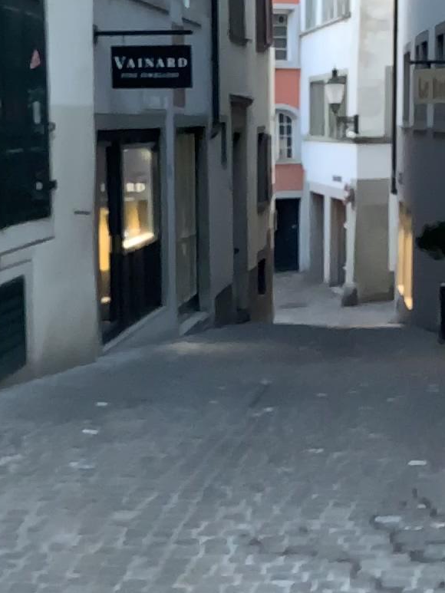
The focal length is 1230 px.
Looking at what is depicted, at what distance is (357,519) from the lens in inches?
180

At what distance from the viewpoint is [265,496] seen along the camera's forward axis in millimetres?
4919

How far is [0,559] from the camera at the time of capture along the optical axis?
422 centimetres

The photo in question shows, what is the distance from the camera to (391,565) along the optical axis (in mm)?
4023
